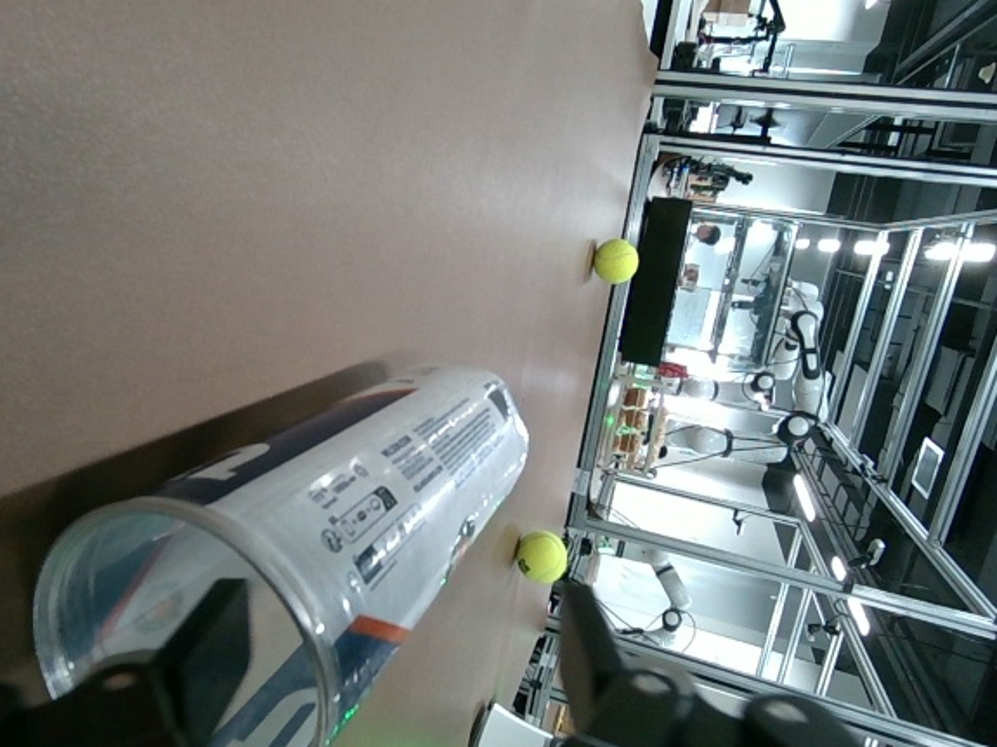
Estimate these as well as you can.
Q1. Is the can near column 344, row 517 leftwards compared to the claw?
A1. yes

